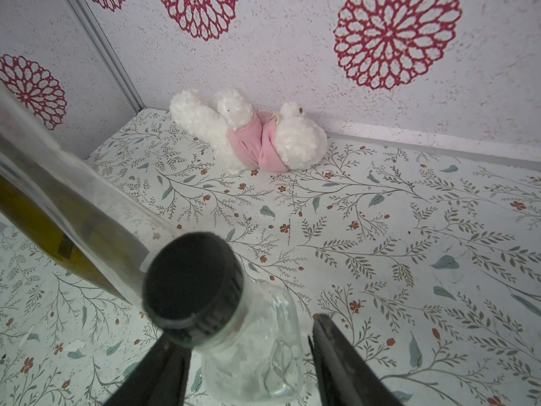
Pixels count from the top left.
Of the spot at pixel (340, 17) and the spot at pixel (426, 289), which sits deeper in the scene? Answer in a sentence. My answer is the spot at pixel (340, 17).
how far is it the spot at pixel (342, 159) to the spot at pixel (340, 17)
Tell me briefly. 22.4 centimeters
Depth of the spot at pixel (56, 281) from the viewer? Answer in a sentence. It's about 38.6 centimeters away.
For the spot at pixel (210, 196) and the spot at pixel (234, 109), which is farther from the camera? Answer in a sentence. I'd go with the spot at pixel (210, 196).
